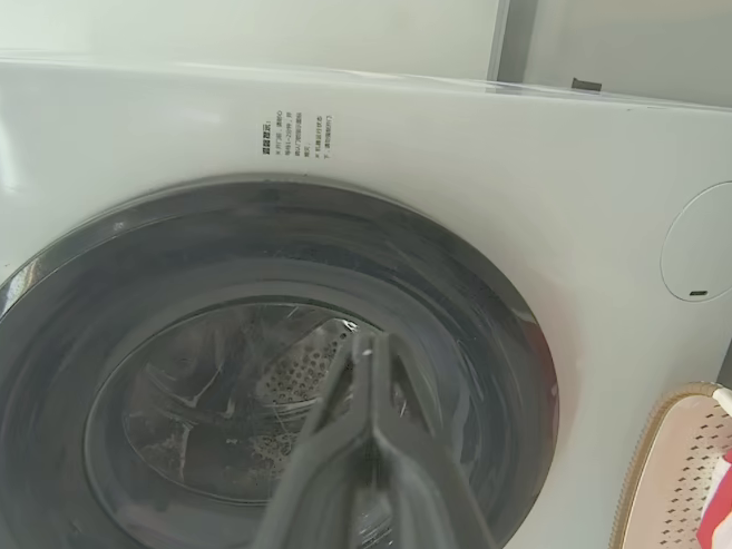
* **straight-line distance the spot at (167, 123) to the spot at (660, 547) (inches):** 22.1
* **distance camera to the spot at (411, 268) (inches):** 16.5
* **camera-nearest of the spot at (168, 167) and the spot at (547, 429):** spot at (168, 167)
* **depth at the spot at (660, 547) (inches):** 19.2
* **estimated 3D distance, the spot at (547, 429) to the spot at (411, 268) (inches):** 7.9
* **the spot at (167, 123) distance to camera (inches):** 15.3
